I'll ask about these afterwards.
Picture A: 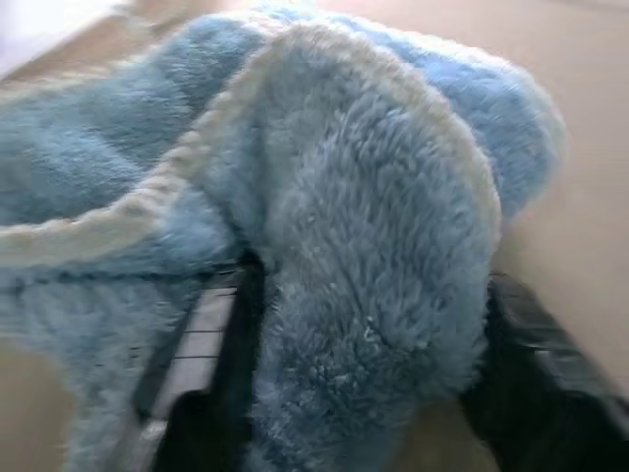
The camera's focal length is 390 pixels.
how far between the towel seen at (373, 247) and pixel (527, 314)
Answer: 0.029 m
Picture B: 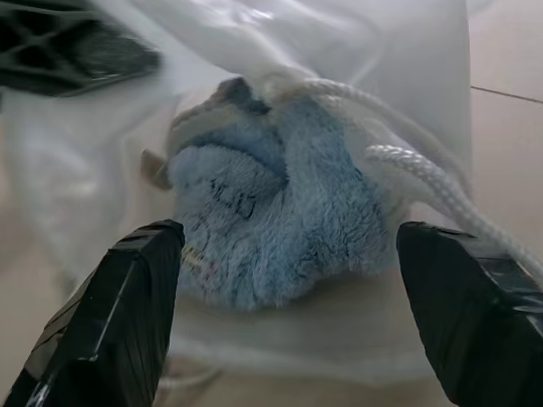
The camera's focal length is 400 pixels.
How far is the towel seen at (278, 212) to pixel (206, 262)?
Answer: 0.030 m
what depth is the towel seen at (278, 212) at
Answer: 0.133 m
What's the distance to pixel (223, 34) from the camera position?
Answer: 0.114 m
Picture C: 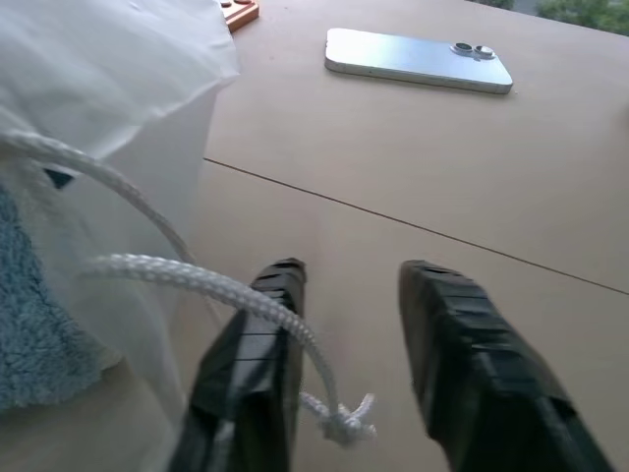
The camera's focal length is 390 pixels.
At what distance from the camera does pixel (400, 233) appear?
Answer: 0.204 m
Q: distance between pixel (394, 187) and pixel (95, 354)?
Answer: 0.173 m
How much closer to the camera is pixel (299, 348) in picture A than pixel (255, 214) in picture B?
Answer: 0.065 m
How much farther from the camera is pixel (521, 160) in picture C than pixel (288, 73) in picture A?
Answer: 0.182 m
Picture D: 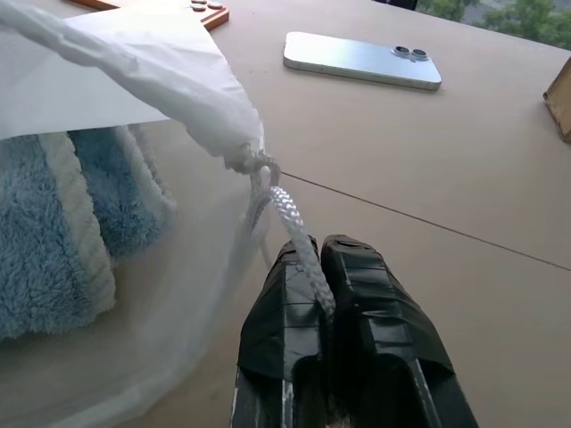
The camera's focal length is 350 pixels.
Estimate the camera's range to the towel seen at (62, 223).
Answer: 0.112 m
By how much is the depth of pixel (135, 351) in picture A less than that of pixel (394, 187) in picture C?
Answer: 0.150 m
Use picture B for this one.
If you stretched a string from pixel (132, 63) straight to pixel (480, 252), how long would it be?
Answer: 0.101 m
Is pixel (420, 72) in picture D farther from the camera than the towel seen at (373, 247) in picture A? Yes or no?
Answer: Yes
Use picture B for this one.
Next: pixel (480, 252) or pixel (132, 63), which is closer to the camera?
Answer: Pixel (480, 252)
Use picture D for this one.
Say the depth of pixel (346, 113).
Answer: 0.295 m
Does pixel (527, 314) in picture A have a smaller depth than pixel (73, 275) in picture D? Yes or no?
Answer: Yes
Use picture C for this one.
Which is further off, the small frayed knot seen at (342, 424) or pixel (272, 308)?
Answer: The small frayed knot seen at (342, 424)
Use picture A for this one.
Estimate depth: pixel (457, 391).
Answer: 0.069 m
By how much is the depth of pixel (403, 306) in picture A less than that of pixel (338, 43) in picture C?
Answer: 0.294 m
